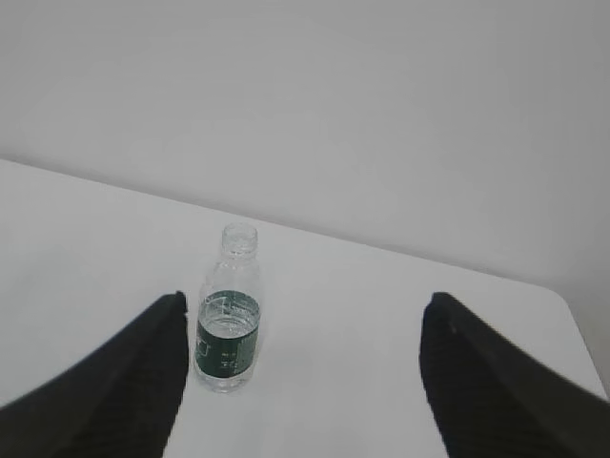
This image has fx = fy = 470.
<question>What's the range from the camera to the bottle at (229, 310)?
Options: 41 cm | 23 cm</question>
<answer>41 cm</answer>
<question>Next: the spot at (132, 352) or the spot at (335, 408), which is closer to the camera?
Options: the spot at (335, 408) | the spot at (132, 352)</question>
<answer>the spot at (132, 352)</answer>
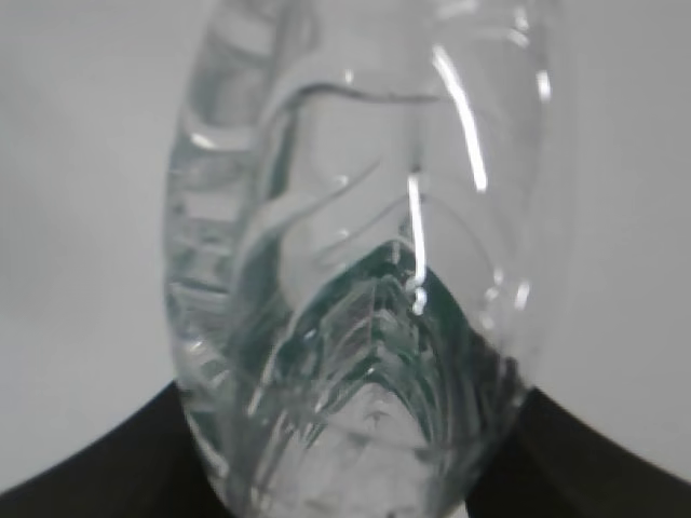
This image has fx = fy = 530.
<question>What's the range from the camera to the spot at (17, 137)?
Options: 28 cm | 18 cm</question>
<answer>28 cm</answer>
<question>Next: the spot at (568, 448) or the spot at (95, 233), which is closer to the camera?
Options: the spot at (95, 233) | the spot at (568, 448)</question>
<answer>the spot at (568, 448)</answer>
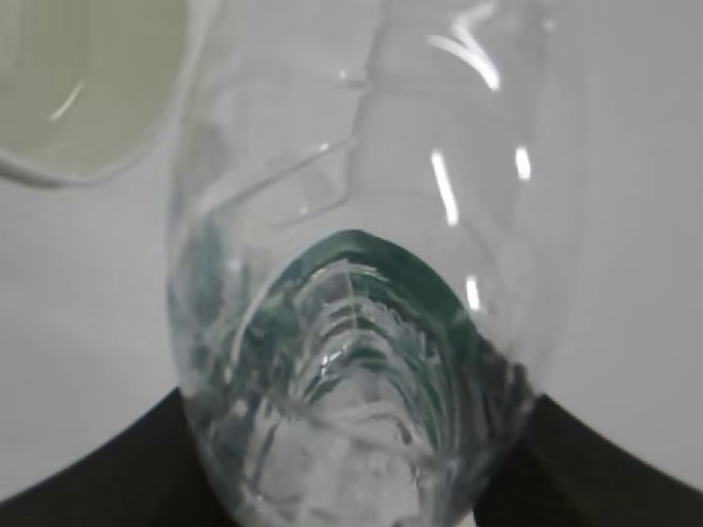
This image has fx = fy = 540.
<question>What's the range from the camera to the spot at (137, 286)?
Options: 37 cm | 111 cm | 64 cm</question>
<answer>37 cm</answer>
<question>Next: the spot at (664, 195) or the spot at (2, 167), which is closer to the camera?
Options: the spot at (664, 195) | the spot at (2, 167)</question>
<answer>the spot at (2, 167)</answer>
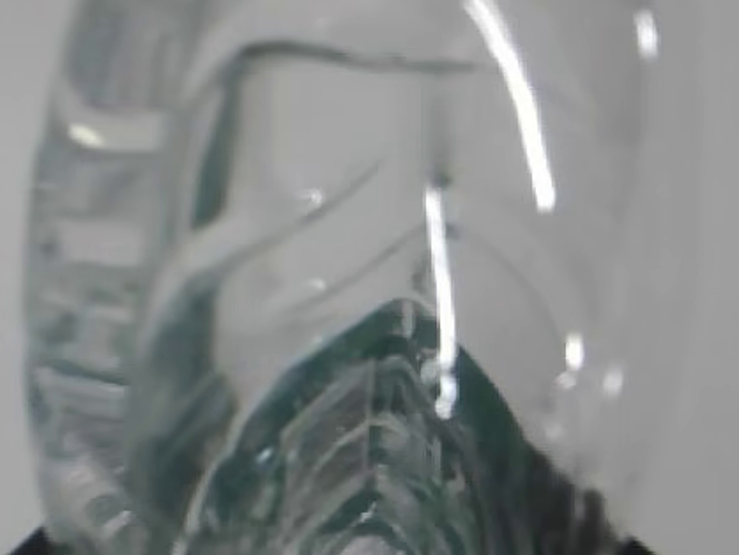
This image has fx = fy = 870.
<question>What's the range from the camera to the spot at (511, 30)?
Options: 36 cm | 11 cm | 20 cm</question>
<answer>36 cm</answer>
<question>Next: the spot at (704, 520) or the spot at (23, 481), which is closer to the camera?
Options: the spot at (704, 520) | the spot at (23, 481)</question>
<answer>the spot at (704, 520)</answer>
